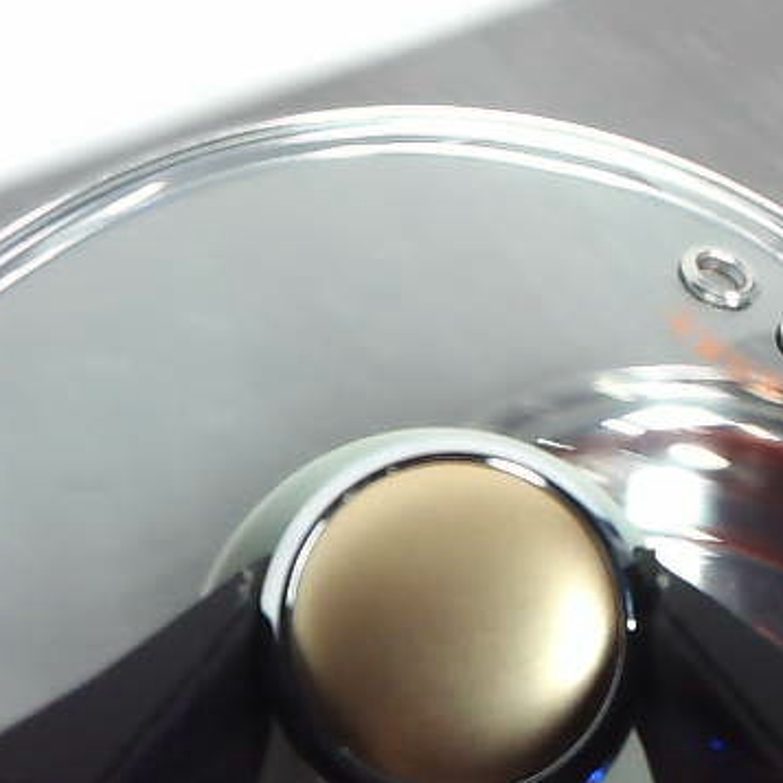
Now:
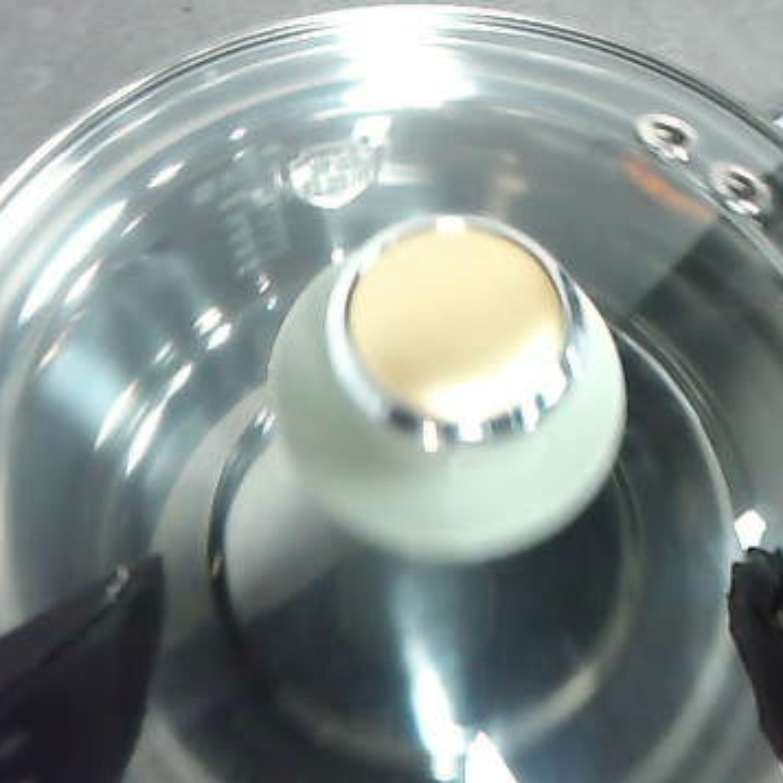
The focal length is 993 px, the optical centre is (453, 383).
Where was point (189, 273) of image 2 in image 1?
hidden
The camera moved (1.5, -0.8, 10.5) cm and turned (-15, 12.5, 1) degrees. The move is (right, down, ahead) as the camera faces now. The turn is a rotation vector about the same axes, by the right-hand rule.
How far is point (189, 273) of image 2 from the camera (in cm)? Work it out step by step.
Match in image 1: hidden, so can't triangulate
Estimated depth ~ 28.0 cm
